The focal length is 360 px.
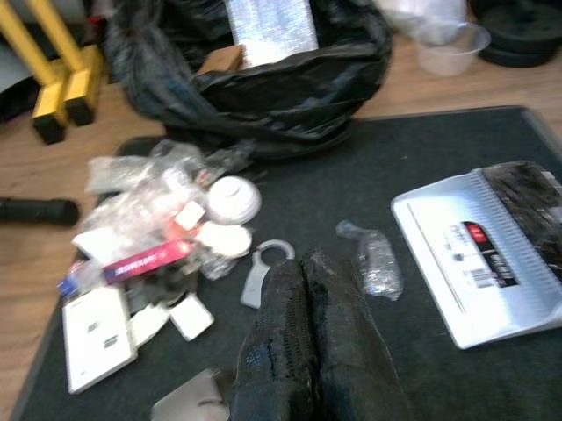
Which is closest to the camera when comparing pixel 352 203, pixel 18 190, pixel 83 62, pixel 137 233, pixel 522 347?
pixel 522 347

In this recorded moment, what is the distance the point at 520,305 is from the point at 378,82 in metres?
0.442

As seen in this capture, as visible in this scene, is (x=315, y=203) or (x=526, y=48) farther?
(x=526, y=48)

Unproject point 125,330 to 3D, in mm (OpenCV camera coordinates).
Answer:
(-244, 184, 534)

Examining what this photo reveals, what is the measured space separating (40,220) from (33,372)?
0.299 metres

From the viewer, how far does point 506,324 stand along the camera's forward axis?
509 millimetres

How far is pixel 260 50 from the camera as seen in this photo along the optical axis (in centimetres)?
73.9

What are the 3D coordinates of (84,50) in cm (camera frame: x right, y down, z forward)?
(-60.6, -47.5, 106.3)

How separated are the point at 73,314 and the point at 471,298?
623mm

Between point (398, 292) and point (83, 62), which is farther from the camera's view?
point (83, 62)

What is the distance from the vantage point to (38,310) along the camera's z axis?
608 millimetres

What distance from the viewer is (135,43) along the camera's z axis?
618mm

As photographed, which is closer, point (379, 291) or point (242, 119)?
point (379, 291)

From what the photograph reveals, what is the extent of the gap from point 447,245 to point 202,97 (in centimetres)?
47.9

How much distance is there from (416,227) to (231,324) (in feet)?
1.159

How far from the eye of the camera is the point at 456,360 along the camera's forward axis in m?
0.494

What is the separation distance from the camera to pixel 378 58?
2.074ft

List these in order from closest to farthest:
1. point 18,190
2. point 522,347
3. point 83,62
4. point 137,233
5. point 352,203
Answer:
point 522,347 < point 137,233 < point 352,203 < point 18,190 < point 83,62

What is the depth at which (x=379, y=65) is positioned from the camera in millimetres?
644

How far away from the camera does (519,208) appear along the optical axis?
540 mm

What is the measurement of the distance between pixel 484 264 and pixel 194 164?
0.541m

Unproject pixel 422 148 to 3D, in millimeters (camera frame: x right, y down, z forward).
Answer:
(282, -125, 742)

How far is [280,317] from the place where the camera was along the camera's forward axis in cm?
6.6
